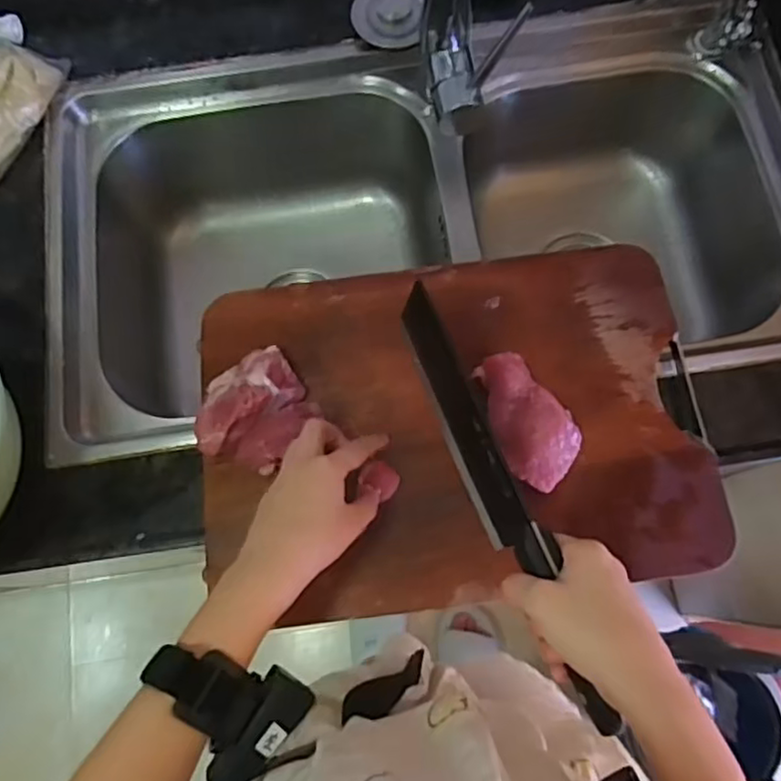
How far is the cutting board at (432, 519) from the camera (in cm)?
52.0
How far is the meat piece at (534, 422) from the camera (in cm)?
50.3
